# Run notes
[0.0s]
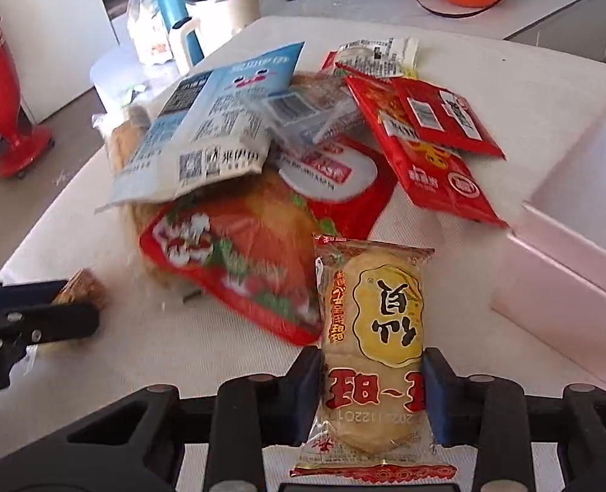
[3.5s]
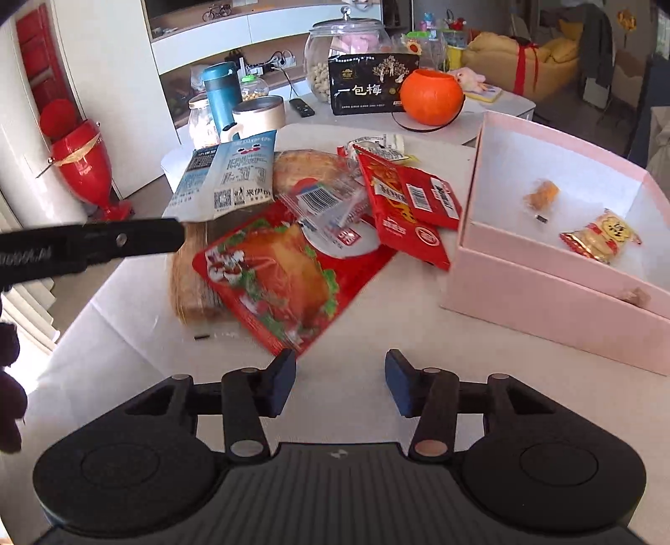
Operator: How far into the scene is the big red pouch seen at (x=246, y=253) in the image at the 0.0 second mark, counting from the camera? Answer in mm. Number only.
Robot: 213
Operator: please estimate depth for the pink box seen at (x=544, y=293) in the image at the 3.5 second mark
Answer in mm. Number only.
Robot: 139
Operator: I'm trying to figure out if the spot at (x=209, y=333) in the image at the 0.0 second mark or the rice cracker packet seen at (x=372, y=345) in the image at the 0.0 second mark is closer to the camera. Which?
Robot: rice cracker packet seen at (x=372, y=345) in the image at the 0.0 second mark
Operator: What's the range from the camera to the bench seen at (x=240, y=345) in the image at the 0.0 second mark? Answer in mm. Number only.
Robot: 205
